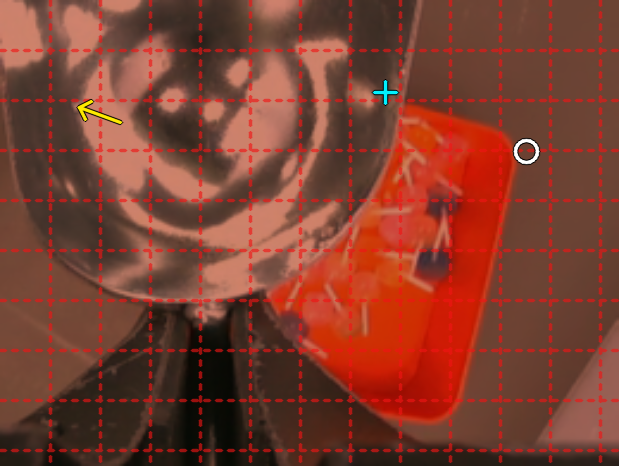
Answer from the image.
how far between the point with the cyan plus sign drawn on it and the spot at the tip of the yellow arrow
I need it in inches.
1.9
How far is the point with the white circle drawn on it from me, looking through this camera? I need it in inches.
20.6
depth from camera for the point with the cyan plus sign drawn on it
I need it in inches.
4.5
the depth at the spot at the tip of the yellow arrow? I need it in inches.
4.2
